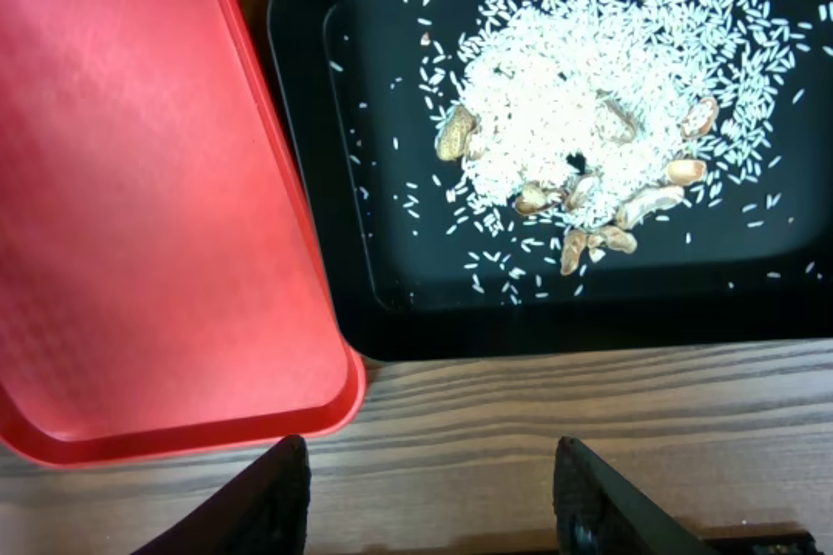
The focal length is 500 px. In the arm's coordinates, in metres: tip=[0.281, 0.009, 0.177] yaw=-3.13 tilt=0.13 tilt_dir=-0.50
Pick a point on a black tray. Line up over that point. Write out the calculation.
Black tray: pixel (659, 299)
Spot straight below the gripper: (472, 220)
Offset right in the image ≈ 0.101 m
Offset up in the image ≈ -0.039 m
Image right, in the arm's axes = (cos(yaw), sin(yaw)) = (cos(-3.13), sin(-3.13)) = (-1.000, -0.012)
Image up, in the arm's axes = (-sin(yaw), cos(yaw)) = (0.012, -1.000)
Move = offset right × image right + offset up × image up = 0.101 × (-1.000, -0.012) + (-0.039) × (0.012, -1.000) = (-0.101, 0.038) m
Goal = tip + move = (0.281, 0.009) + (-0.101, 0.038) = (0.180, 0.047) m
Distance to move = √((-0.101)² + 0.038²) = 0.108 m
Already lined up (within 0.02 m)? 0.108 ≥ 0.02, so no
